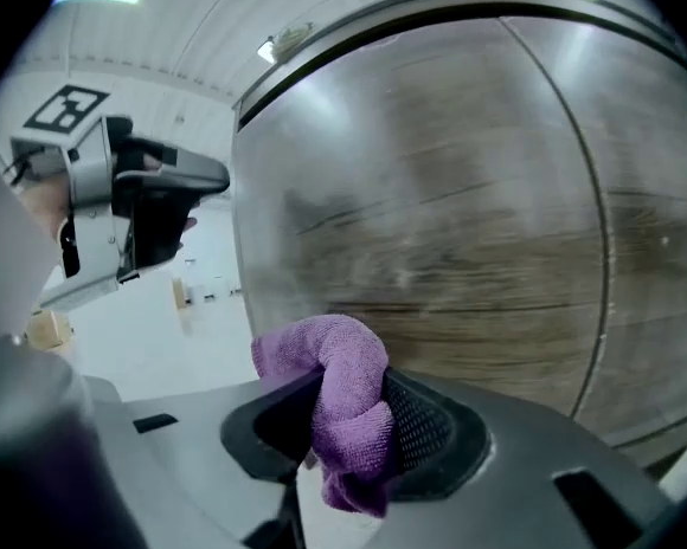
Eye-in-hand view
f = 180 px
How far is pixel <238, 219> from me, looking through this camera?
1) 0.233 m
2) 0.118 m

1) 0.233 m

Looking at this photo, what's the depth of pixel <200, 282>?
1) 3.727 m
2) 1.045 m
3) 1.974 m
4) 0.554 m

1) 3.727 m

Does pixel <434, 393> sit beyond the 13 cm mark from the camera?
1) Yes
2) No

2) No

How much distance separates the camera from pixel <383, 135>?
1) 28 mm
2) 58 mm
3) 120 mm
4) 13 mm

3) 120 mm

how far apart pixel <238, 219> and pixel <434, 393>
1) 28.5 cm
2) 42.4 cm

1) 28.5 cm

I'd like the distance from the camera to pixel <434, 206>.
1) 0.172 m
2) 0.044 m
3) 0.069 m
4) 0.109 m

4) 0.109 m

